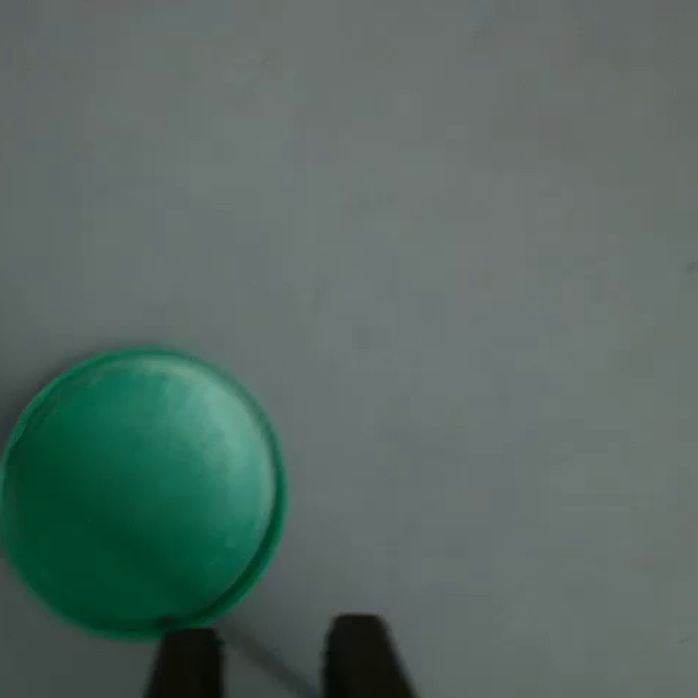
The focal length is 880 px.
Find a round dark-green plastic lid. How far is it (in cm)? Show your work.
Pixel: (140, 493)
Opposite edges: (82, 624), (201, 361)
Size in pixels = √((201 − 82)² + (624 − 361)²) = 289 px
Actual size ≈ 8.8 cm
Distance = focal length × actual size / size in pixels = 880 × 8.8 / 289 = 26.8 cm
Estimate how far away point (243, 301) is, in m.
0.278
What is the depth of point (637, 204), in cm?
27.6
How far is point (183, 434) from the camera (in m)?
0.271
